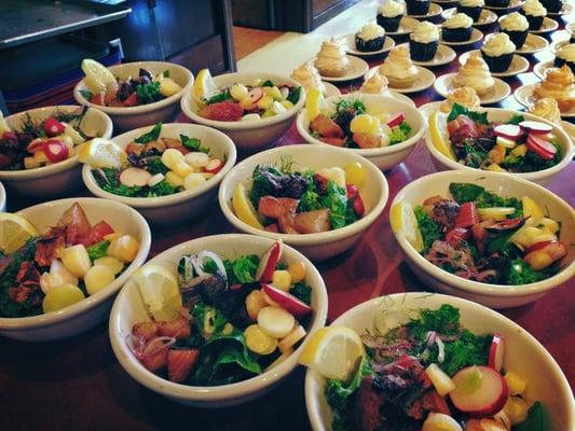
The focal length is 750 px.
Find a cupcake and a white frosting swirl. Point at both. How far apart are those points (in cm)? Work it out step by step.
Cupcake: at (399, 68), depth ≈ 120.5 cm
White frosting swirl: at (497, 45), depth ≈ 126.6 cm
Offset in the image plane ≈ 18.2 cm
Depth offset = 126.6 - 120.5 = 6.1 cm
Distance = √(offset in the image plane² + depth offset²) = √(18.2² + 6.1²) = 19.2 cm
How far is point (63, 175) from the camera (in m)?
0.827
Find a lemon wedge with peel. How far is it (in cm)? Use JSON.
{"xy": [333, 352], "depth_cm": 57.2}
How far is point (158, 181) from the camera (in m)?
0.796
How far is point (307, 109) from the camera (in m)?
0.913
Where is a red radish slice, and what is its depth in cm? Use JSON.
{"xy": [479, 391], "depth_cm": 56.2}
